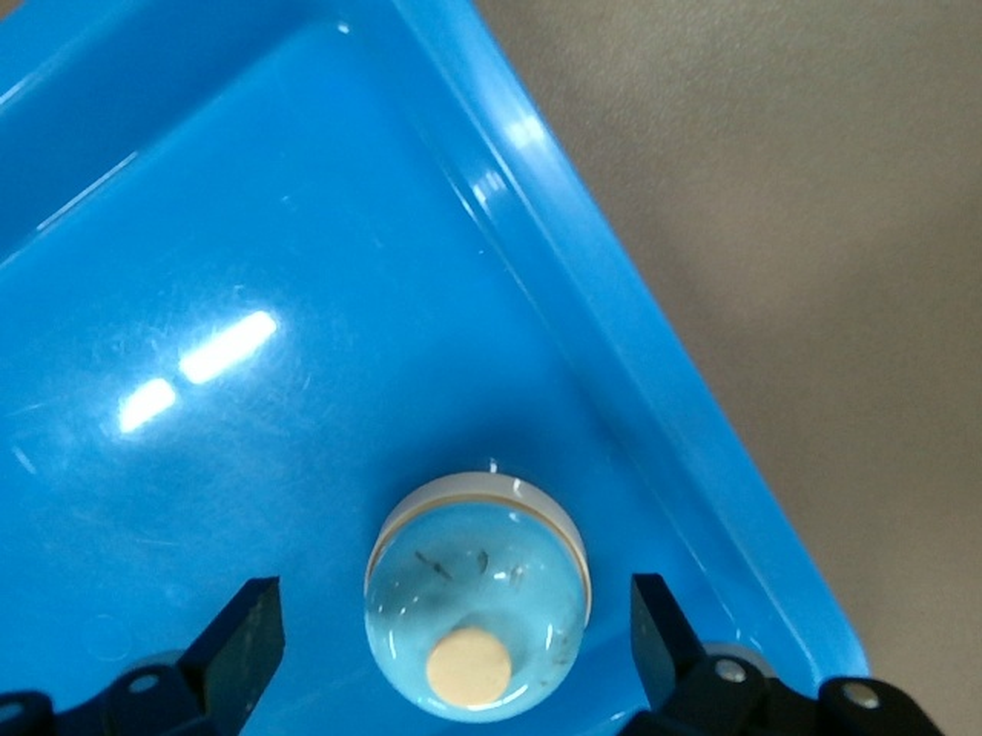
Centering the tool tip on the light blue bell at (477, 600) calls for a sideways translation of 0.007 m to the right.
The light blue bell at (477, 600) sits 0.142 m from the camera.
